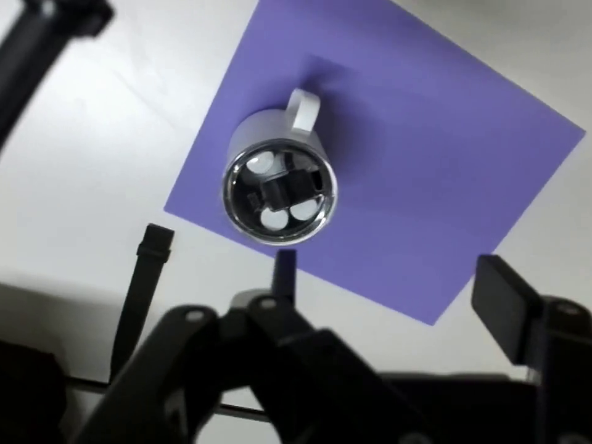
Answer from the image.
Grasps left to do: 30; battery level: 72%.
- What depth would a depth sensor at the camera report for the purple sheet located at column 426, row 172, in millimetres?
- 440 mm
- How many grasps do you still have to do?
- I still have 30 grasps to do.
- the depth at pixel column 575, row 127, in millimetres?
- 431 mm
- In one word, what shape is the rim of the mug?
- Round
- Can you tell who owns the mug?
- No, I can't tell who owns the mug from what I see.
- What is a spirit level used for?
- A spirit level is used to check whether a surface is level or upright.
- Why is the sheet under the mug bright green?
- The sheet under the mug is actually purple, not green.
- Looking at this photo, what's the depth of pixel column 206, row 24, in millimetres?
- 369 mm
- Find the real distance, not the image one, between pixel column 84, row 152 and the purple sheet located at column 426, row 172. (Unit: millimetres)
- 318 mm
